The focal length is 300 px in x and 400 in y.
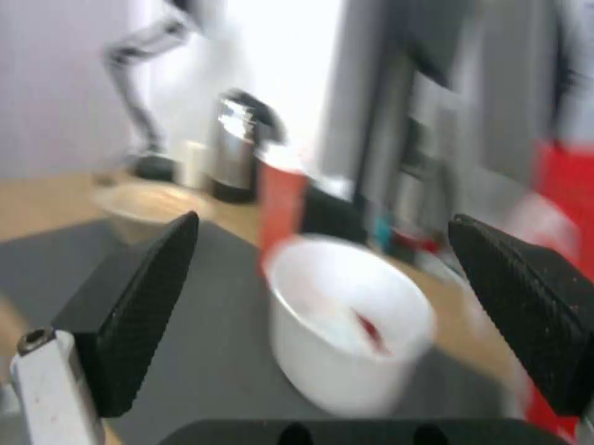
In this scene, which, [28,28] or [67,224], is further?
[28,28]

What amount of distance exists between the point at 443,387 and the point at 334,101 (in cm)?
61.6

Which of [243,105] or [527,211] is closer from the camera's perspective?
[527,211]

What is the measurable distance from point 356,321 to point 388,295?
0.066 metres

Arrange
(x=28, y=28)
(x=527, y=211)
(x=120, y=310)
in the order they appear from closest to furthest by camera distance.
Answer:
(x=120, y=310) → (x=527, y=211) → (x=28, y=28)

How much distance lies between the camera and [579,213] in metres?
0.226

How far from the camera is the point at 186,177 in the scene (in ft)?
2.934

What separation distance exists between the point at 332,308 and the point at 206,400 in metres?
0.248

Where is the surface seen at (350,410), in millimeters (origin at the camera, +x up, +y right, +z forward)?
(-167, 62, 350)

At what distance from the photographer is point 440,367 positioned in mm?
472

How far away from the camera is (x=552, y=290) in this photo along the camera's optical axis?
0.075 meters

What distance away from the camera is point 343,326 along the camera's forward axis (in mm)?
501

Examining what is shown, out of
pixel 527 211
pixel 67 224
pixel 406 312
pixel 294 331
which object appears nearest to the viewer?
pixel 527 211

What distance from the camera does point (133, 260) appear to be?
3.24 inches

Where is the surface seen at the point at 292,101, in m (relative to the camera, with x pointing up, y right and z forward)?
(0.261, -0.013, 0.885)

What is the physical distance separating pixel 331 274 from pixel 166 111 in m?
0.966

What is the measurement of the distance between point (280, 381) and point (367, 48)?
78.4cm

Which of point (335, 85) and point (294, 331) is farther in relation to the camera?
point (335, 85)

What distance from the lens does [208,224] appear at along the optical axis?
736 millimetres

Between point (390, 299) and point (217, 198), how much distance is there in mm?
583

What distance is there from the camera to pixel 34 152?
3.540 feet

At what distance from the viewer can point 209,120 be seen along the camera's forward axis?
107.3cm

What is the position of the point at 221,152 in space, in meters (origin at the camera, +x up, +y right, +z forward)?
(0.145, -0.220, 0.869)
